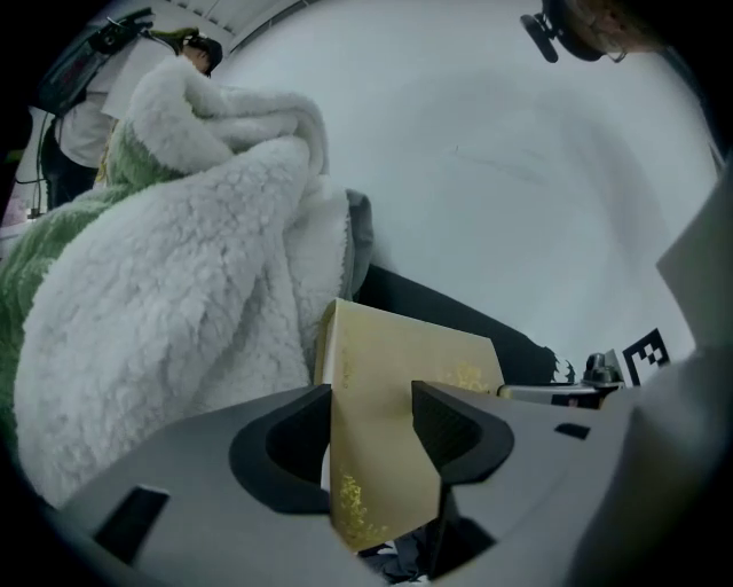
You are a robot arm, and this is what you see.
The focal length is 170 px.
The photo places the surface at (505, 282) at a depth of 29 centimeters.
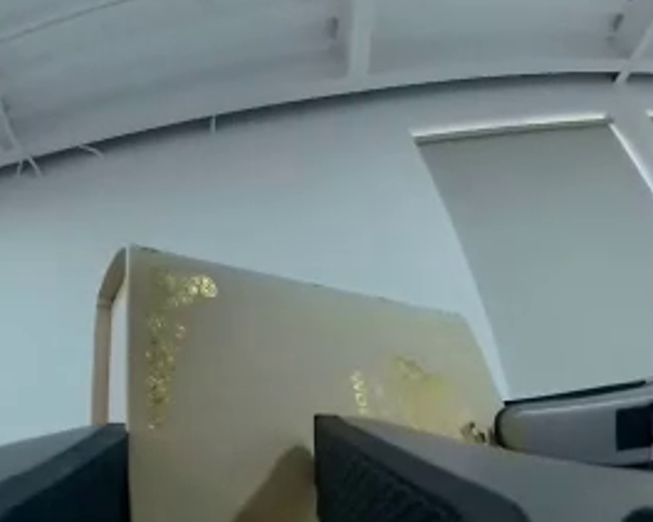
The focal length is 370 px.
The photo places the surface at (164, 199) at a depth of 156 centimeters.
